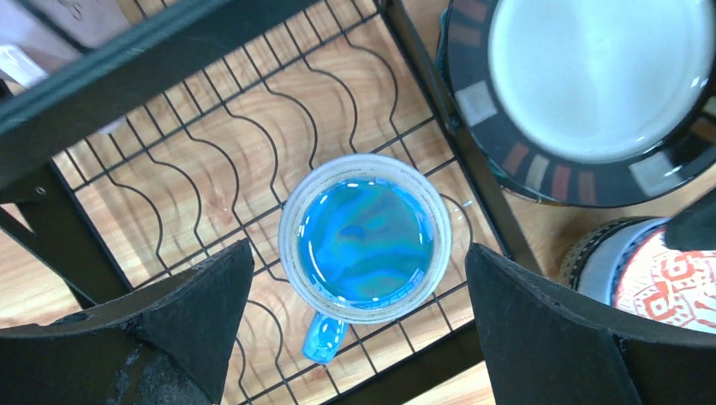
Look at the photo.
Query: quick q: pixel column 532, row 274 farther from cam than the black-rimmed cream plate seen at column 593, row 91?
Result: No
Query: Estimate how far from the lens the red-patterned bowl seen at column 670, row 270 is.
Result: Roughly 0.241 meters.
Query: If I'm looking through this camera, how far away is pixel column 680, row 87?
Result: Somewhere near 0.261 meters.
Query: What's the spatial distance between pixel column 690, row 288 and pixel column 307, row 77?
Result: I get 0.325 meters.
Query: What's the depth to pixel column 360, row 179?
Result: Its depth is about 0.172 meters.
